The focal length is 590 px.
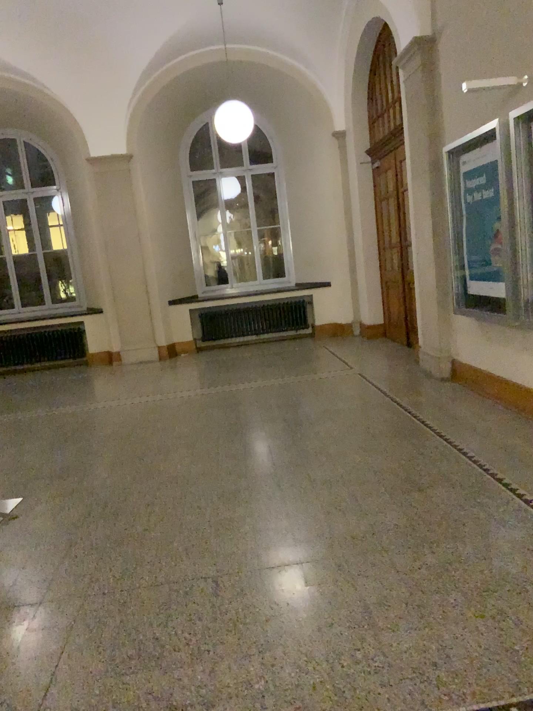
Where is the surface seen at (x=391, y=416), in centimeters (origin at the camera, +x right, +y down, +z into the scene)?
(104, 57, 486)

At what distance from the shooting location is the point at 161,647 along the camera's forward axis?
2.23 metres

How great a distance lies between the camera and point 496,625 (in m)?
2.15

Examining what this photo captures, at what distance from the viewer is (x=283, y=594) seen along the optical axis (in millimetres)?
2494

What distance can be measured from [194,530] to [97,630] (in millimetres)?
872

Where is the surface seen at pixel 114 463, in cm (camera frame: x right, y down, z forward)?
(-114, 87, 445)

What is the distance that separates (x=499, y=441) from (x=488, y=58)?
2.81m

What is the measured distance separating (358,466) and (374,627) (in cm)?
167

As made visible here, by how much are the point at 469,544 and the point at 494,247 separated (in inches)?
105

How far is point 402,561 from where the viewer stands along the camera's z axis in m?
2.65

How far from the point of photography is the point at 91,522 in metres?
3.44

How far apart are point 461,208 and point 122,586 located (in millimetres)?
3942

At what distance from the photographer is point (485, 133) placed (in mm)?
4398

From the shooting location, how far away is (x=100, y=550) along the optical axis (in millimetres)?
3078

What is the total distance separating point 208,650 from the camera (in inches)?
86.3

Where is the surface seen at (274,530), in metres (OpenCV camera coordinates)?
(0.05, 0.95, 3.09)

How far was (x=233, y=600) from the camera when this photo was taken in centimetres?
249

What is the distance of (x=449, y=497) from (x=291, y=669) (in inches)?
60.5
